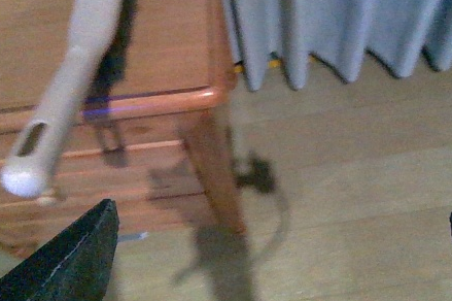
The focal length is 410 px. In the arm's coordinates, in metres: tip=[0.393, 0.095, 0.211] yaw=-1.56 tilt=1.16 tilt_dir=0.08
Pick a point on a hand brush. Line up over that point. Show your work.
Hand brush: at (73, 67)
Spot straight below the gripper: below the image
Gap right in the image: about -0.145 m
Gap up in the image: about 0.157 m
Image right, in the arm's axes = (cos(yaw), sin(yaw)) = (cos(-1.56), sin(-1.56)) = (0.011, -1.000)
Image up, in the arm's axes = (-sin(yaw), cos(yaw)) = (1.000, 0.011)
Move = gap right * image right + gap up * image up = -0.145 * (0.011, -1.000) + 0.157 * (1.000, 0.011) = (0.155, 0.147) m
Target = tip + move = (0.393, 0.095) + (0.155, 0.147) = (0.548, 0.242) m
Distance to move = sqrt(0.155^2 + 0.147^2) = 0.214 m
Lined up before moving (within 0.02 m)? 0.214 >= 0.02, so no
